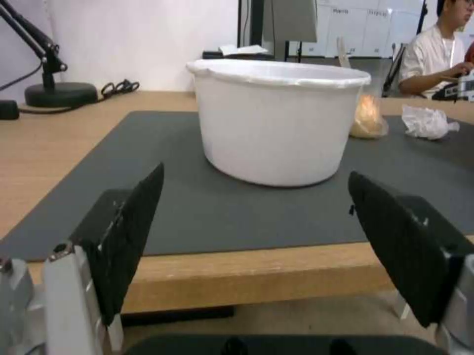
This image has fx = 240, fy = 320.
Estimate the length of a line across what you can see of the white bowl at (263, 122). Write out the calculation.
Real span ≈ 17.8 cm
Opposite edges: (199, 117), (349, 129)
Apparent span = √((349 - 199)² + (129 - 117)²) = 150 px
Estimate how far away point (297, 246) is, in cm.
20.0
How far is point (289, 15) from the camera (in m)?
1.742
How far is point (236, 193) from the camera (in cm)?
26.5
